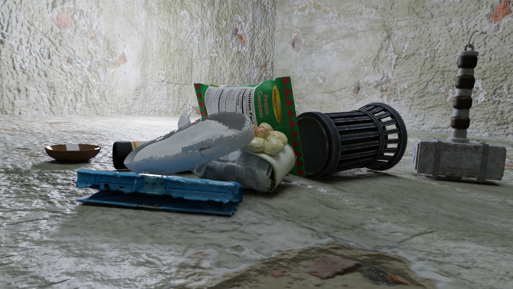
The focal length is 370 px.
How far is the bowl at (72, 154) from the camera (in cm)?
85.2
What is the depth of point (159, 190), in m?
0.519
